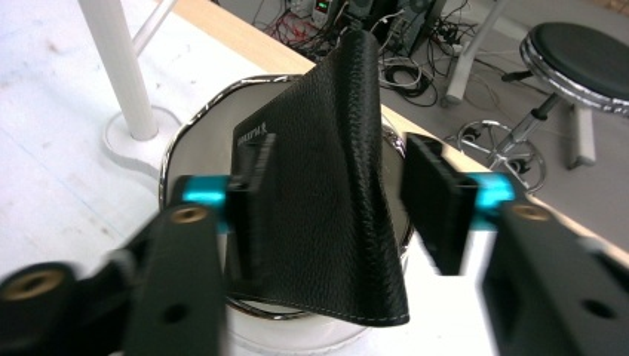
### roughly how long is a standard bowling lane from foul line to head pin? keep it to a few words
about 18 metres (60 feet)

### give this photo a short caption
gripper above a leather wallet

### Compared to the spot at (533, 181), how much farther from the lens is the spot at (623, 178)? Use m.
0.178

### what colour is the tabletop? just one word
white

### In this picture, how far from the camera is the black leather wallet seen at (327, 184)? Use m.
0.115

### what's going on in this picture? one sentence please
a robot gripper is reaching over a black leather wallet lying on a round, silver-rimmed surface on a white table, with a stool and tangled cables on the floor behind.

